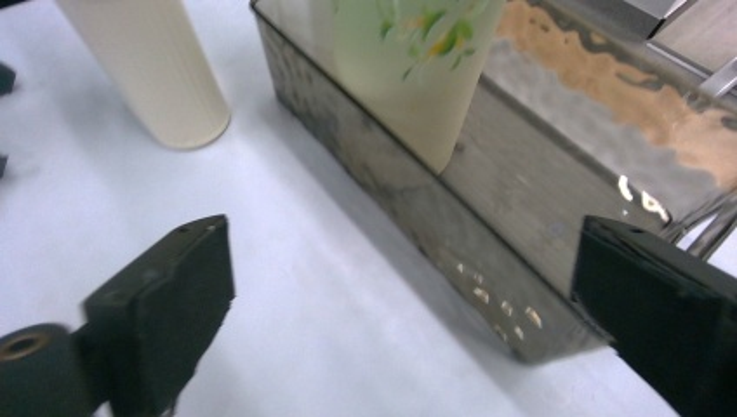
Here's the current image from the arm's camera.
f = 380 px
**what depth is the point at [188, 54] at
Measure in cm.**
approx. 21.7 centimetres

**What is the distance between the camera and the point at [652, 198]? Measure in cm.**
approx. 25.0 centimetres

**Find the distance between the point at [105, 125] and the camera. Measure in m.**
approx. 0.276 metres

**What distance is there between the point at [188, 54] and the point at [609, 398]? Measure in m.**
approx. 0.296 metres

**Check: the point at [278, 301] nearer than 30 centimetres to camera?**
yes

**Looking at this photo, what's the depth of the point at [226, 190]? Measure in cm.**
approx. 25.1 centimetres

